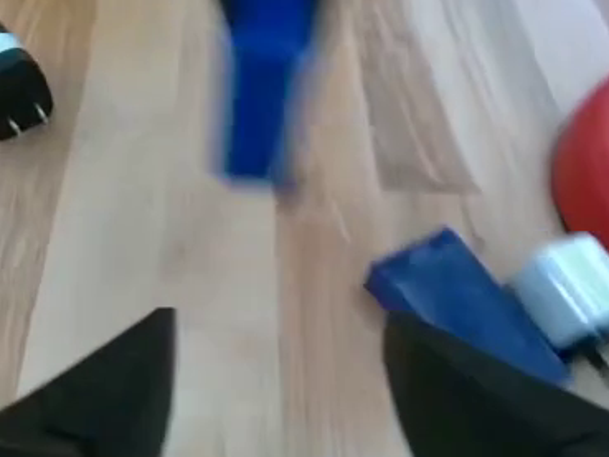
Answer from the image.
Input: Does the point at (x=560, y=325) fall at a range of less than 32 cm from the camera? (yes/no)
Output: yes
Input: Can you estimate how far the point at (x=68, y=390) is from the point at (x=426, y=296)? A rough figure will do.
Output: 14 cm
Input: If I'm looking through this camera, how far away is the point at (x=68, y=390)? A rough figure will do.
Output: 7 cm
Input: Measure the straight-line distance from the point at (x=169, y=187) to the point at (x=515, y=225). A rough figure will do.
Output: 14 cm
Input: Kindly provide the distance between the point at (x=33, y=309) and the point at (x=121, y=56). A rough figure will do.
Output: 14 cm
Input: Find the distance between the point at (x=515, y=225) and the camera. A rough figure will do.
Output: 22 cm
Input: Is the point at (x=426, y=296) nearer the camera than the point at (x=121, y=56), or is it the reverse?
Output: the point at (x=426, y=296)
